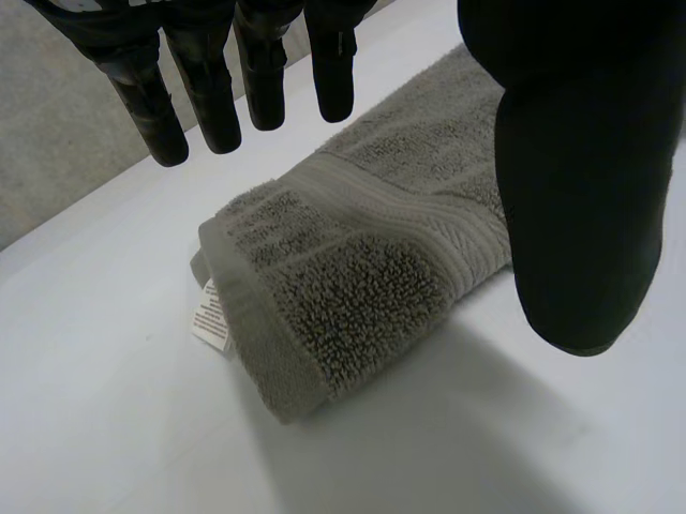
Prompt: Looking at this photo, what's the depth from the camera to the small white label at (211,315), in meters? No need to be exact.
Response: Around 0.23 m.

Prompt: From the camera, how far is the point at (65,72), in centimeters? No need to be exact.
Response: Looks like 53 cm.

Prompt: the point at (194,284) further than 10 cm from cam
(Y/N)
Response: Y.

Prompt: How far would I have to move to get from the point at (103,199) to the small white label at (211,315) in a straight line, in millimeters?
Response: Just about 399 mm.

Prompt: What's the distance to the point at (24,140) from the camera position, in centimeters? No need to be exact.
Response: 54 cm or so.

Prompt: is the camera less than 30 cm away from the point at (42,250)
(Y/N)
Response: N.

